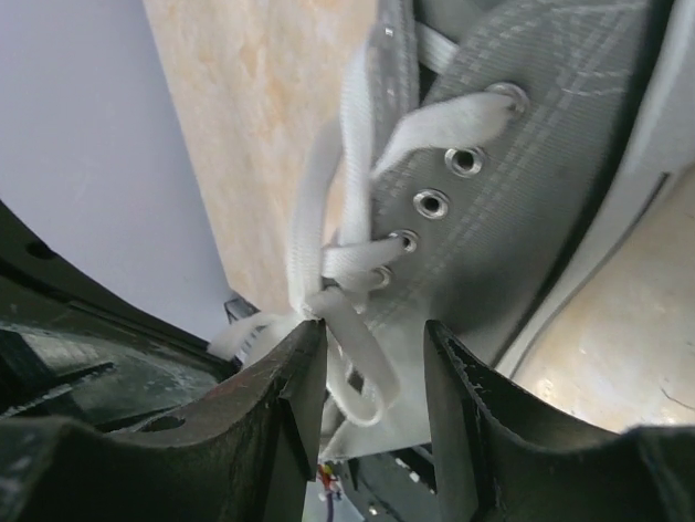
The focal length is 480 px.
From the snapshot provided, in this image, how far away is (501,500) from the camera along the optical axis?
5.6 centimetres

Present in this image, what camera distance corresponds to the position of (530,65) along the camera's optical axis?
94 mm

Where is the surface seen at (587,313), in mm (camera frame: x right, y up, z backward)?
(78, -17, -149)

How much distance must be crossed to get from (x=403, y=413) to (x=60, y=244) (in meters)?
0.617

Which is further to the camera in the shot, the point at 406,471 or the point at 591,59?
the point at 406,471

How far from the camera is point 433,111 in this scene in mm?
103

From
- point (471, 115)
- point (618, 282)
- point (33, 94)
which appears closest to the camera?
point (471, 115)

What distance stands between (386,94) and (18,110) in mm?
645

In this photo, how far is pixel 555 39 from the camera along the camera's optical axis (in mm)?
90

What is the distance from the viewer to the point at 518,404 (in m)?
0.080

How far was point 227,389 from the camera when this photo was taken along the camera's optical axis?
0.301ft

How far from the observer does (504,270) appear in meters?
0.124

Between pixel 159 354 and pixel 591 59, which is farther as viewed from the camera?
pixel 159 354

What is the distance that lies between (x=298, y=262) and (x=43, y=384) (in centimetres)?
9.7

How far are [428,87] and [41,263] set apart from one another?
0.140 metres

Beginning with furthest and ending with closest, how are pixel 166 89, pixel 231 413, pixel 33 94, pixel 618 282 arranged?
pixel 166 89, pixel 33 94, pixel 618 282, pixel 231 413

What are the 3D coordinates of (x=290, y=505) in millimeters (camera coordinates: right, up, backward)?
(-11, -47, -91)

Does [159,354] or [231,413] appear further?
[159,354]

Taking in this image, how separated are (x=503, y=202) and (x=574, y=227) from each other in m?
0.018

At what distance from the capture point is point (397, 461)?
0.329m

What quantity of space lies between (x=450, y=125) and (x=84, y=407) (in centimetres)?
14.8

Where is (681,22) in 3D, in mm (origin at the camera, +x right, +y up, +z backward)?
(62, 44, -83)

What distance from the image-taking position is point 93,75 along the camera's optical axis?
24.64 inches
